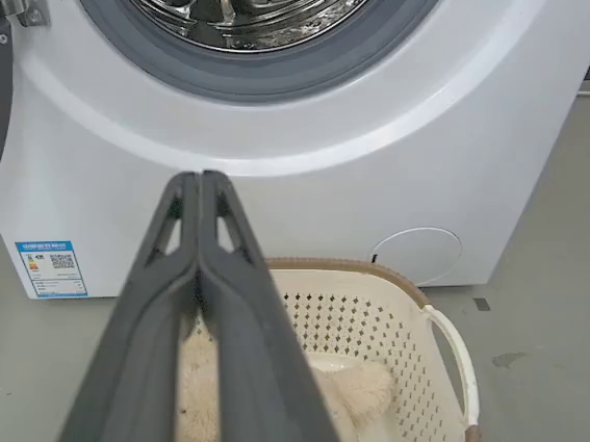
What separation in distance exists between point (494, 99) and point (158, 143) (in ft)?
1.090

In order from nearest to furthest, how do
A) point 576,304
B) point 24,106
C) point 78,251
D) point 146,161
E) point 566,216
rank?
point 24,106, point 146,161, point 78,251, point 576,304, point 566,216

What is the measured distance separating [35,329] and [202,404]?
310 millimetres

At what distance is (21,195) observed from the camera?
20.26 inches

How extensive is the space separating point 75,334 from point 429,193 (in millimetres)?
471

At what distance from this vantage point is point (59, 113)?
451 millimetres

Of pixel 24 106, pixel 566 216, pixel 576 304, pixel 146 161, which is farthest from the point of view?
pixel 566 216

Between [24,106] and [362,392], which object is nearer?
[24,106]

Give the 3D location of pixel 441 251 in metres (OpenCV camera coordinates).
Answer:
(0.175, 0.035, 0.662)

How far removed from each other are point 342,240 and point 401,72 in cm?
21.6

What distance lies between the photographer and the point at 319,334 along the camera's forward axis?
0.624 meters

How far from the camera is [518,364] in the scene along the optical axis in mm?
684

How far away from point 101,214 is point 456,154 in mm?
386

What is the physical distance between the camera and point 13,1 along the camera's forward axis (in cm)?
35.9

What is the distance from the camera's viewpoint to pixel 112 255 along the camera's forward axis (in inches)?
23.55

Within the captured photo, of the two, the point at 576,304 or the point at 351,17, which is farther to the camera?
the point at 576,304

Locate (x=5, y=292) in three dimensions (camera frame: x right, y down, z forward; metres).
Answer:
(-0.411, 0.107, 0.686)

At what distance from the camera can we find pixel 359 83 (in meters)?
0.496

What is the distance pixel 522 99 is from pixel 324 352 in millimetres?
351

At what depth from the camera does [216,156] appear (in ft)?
1.739

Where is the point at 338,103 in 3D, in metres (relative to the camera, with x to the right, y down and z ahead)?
(0.043, -0.117, 0.509)

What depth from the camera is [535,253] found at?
2.671ft
